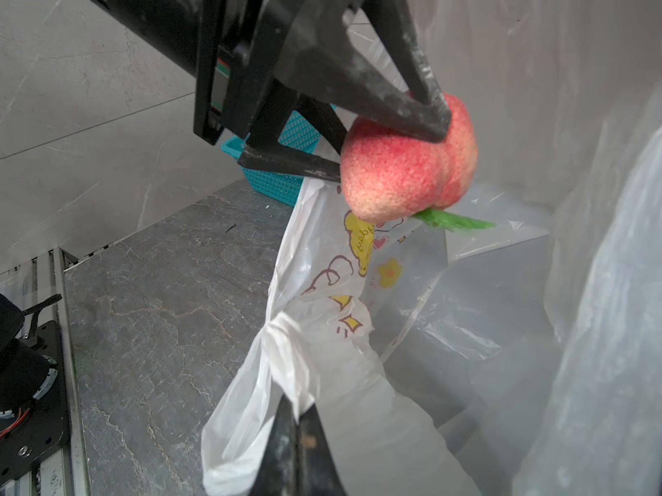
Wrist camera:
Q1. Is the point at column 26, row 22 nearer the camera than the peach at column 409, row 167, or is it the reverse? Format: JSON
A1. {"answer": "peach at column 409, row 167"}

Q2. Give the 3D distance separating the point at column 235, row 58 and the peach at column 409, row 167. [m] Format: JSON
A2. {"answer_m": 0.078}

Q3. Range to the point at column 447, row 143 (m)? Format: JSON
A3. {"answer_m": 0.130}

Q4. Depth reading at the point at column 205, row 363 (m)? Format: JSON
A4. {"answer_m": 0.336}

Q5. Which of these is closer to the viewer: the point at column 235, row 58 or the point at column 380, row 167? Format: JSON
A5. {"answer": "point at column 235, row 58"}

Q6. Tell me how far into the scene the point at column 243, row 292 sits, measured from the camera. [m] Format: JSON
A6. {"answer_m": 0.410}

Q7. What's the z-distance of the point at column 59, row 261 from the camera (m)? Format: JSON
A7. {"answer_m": 0.489}

